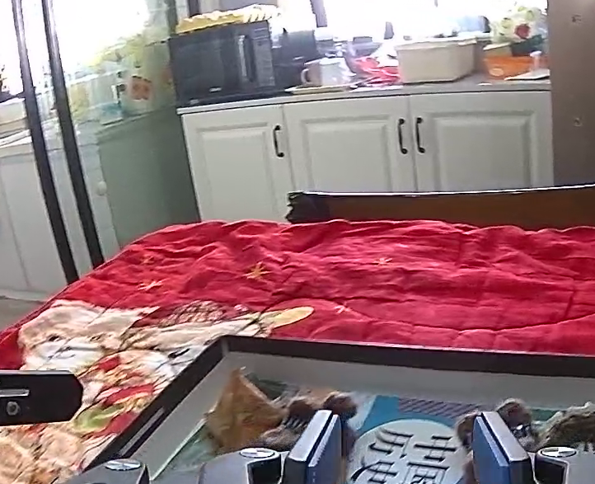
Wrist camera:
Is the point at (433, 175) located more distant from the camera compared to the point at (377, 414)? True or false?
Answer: true
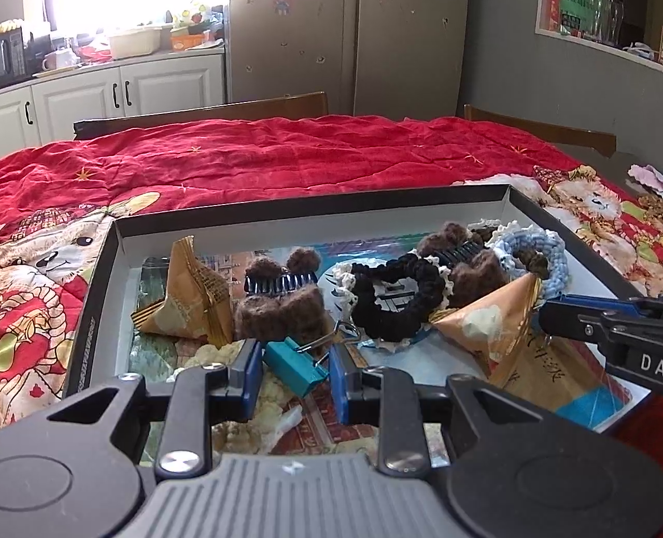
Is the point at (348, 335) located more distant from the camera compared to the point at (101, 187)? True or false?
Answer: false
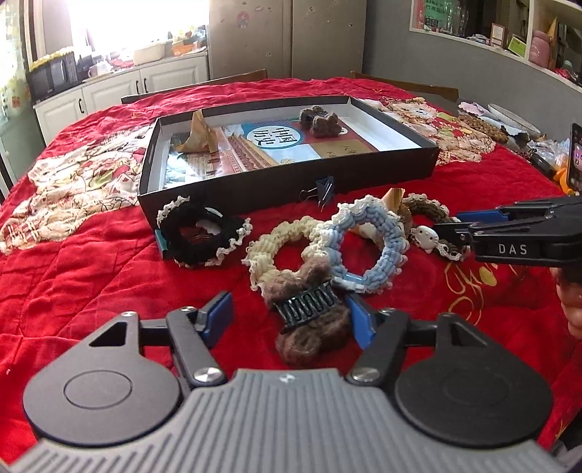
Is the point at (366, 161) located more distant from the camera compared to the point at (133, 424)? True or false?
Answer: true
